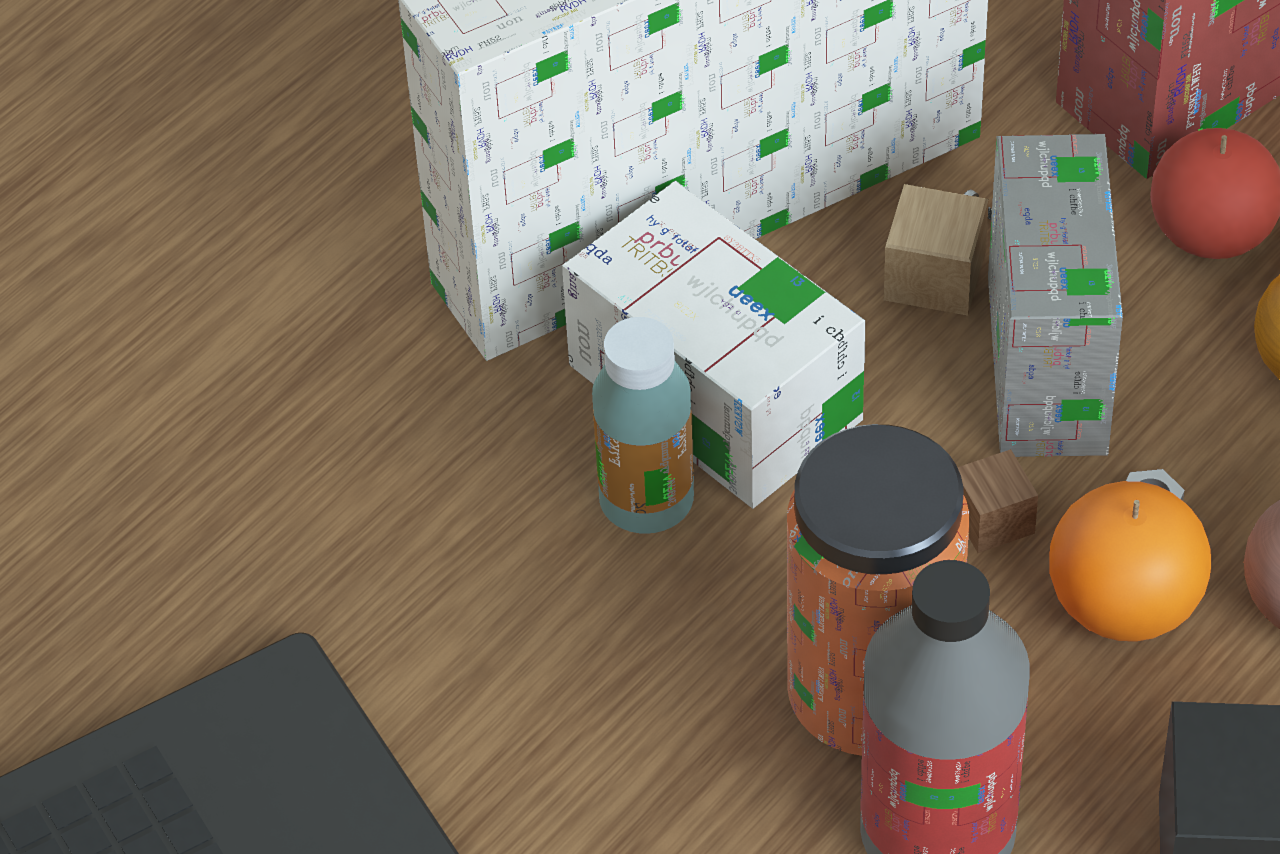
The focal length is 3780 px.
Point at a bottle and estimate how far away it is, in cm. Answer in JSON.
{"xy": [643, 429], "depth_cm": 163.4}
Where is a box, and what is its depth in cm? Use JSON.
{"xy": [1054, 295], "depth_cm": 164.3}
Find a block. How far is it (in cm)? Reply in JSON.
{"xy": [998, 501], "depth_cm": 166.3}
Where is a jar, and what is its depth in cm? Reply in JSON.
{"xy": [860, 560], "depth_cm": 150.5}
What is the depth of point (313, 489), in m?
1.71
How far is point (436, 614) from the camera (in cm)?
166.9
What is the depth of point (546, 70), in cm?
163.5
